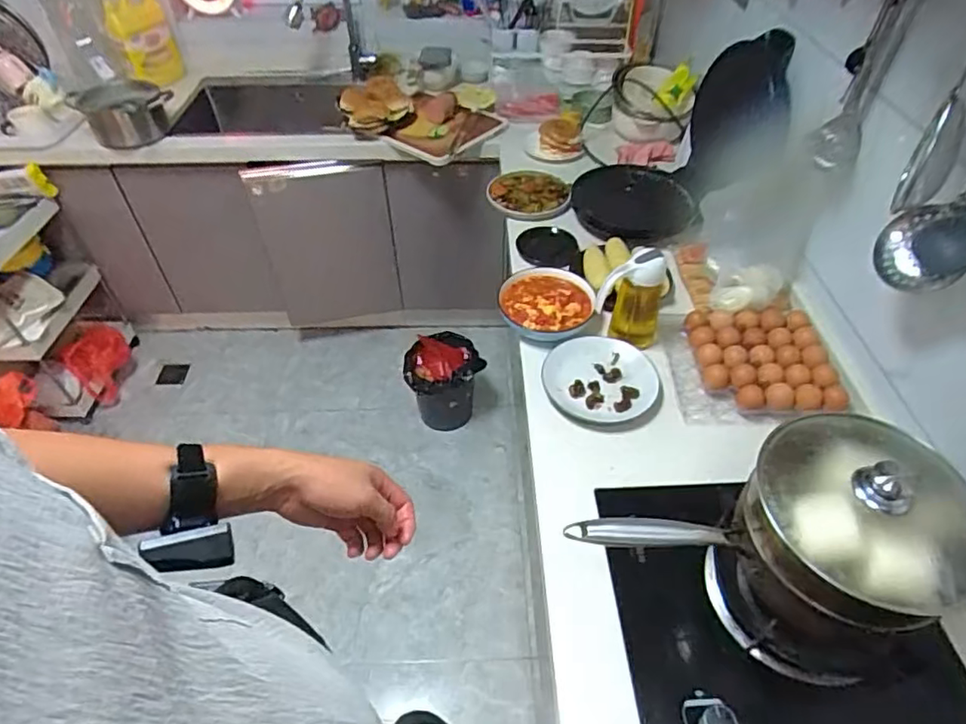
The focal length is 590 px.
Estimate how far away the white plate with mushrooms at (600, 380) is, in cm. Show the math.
Endpoints: (541, 380), (660, 380)
True size: about 22.2 cm
Size in pixels = 660 - 541 = 119 px
Distance = focal length * true size / size in pixels = 590 * 22.2 / 119 = 110.1 cm
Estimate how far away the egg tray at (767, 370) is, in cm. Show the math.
Endpoints: (671, 373), (834, 366)
True size: about 30.6 cm
Size in pixels = sqrt((834 - 671)^2 + (373 - 366)^2) = 163 px
Distance = focal length * true size / size in pixels = 590 * 30.6 / 163 = 110.8 cm
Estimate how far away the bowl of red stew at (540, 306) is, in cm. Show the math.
Endpoints: (498, 305), (594, 305)
True size: about 20.2 cm
Size in pixels = 594 - 498 = 96 px
Distance = focal length * true size / size in pixels = 590 * 20.2 / 96 = 124.1 cm
